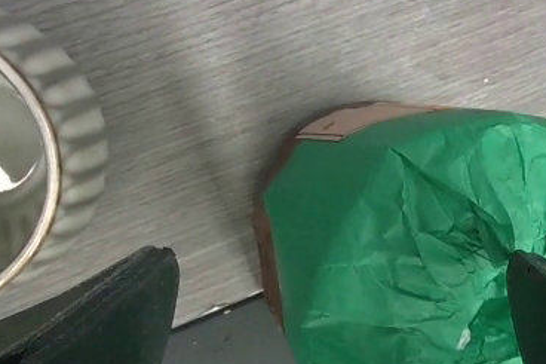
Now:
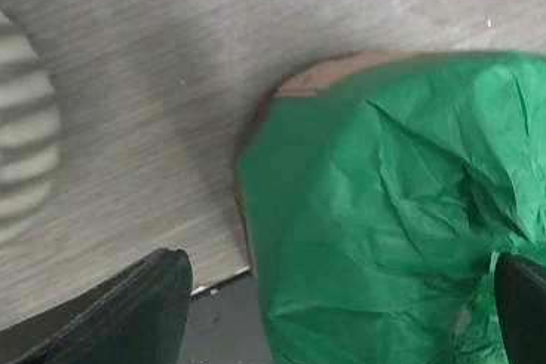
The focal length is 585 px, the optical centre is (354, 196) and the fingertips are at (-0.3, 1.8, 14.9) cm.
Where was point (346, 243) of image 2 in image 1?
[371, 267]
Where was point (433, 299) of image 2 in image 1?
[442, 319]
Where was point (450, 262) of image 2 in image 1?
[457, 287]
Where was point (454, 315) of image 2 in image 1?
[458, 334]
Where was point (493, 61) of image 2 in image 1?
[496, 121]
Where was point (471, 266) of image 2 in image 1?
[474, 292]
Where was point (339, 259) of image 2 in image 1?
[364, 280]
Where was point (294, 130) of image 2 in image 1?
[322, 168]
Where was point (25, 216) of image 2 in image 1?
[76, 233]
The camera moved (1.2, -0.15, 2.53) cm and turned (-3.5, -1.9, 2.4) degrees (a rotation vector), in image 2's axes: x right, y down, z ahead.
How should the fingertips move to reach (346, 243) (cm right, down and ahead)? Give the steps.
Match in image 1: (371, 267)
Lens distortion: small
Corrected for the turn = (371, 267) rotated by (3.5, 1.9, -2.4) degrees = (392, 230)
Disparity in x = 392 − 346 = 46 px
Pixels from centre = 392 − 354 = 38 px
Depth = (focal length × move right − pixels from centre × move ahead) ÷ disparity = (585 × 1.2 − 38 × 2.53) ÷ 46 = (702 − 96.14) ÷ 46 = 605.86 ÷ 46 = 13.2 cm
Right of the camera = (x − centre x) × depth ÷ focal length = (346 − 354) × 13.2 ÷ 585 = -0.2 cm
Down from the camera = (y − centre y) × depth ÷ focal length = (243 − 196) × 13.2 ÷ 585 = 1.1 cm
From the fingertips = (right, down, depth) − fingertips = (-0.2, 1.1, 13.2) − (-0.3, 1.8, 14.9) = (0.1, -0.7, -1.7) cm
Would the fingertips close on that exact spot? no
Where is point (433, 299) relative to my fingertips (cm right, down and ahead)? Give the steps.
Match in image 1: (442, 319)
Lens distortion: small
Corrected for the turn = (442, 319) rotated by (3.5, 1.9, -2.4) degrees = (465, 279)
Disparity in x = 465 − 433 = 32 px
Pixels from centre = 465 − 354 = 111 px
Depth = (focal length × move right − pixels from centre × move ahead) ÷ disparity = (585 × 1.2 − 111 × 2.53) ÷ 32 = (702 − 280.83) ÷ 32 = 421.17 ÷ 32 = 13.2 cm
Right of the camera = (x − centre x) × depth ÷ focal length = (433 − 354) × 13.2 ÷ 585 = 1.8 cm
Down from the camera = (y − centre y) × depth ÷ focal length = (299 − 196) × 13.2 ÷ 585 = 2.3 cm
From the fingertips = (right, down, depth) − fingertips = (1.8, 2.3, 13.2) − (-0.3, 1.8, 14.9) = (2.1, 0.5, -1.7) cm
Would the fingertips close on that exact spot? maybe
